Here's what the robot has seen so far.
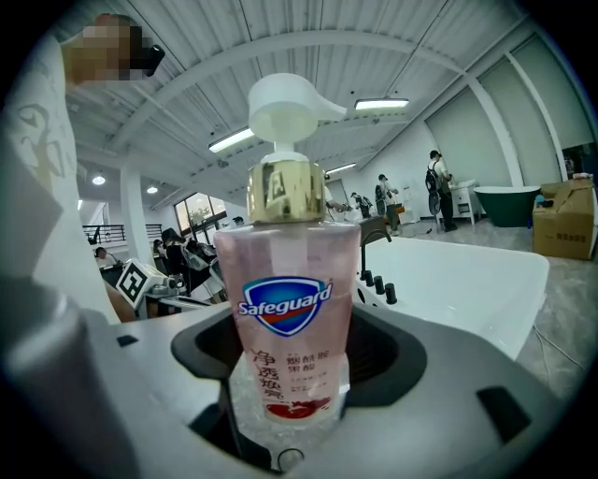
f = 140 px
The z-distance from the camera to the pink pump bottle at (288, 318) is 0.2 ft.
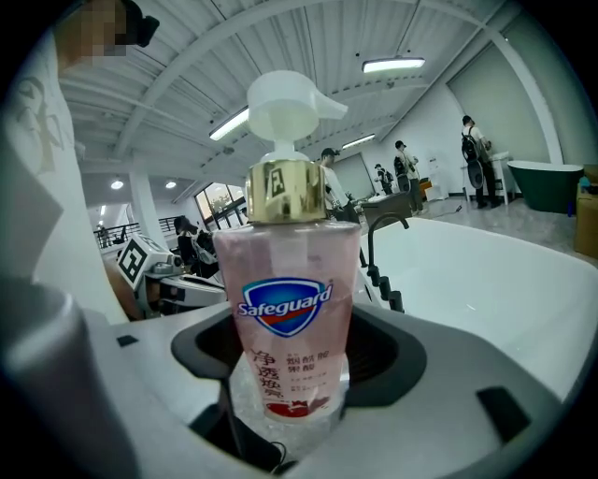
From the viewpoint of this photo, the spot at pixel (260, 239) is 0.2 ft away.
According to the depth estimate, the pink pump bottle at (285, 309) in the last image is 0.2 ft from the camera.
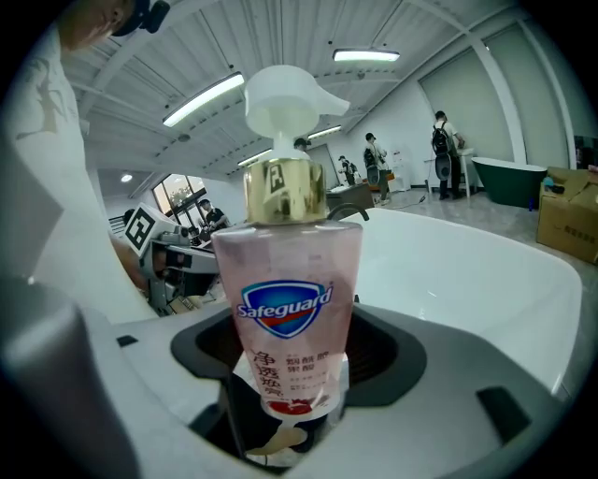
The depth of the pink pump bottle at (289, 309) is 0.2 ft.
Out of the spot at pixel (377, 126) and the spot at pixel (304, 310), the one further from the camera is the spot at pixel (377, 126).
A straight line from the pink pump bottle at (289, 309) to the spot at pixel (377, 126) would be 17.9 ft long.
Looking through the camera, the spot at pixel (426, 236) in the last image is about 1.8 ft away.
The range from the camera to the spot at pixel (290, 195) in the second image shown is 0.2 ft.
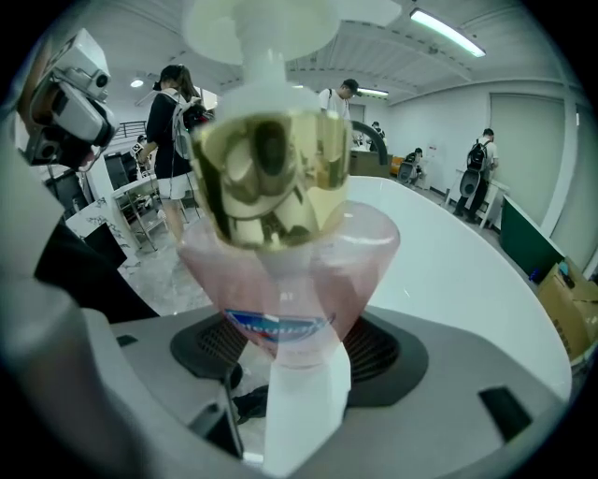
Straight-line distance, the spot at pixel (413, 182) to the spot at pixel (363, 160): 9.6 ft.
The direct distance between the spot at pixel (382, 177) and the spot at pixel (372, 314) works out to 6.4 ft.
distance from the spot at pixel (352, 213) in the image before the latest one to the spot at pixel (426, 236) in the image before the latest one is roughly 4.7 ft
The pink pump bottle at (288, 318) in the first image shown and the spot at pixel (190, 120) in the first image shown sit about 8.5 ft from each other.
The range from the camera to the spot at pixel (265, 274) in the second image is 0.2 ft.
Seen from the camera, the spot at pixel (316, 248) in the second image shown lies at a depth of 0.2 ft.
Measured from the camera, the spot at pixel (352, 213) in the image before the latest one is 6.3 ft away.
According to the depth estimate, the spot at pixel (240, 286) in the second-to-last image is 0.2 ft from the camera.
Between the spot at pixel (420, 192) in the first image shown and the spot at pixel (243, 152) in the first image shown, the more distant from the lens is the spot at pixel (420, 192) in the first image shown.
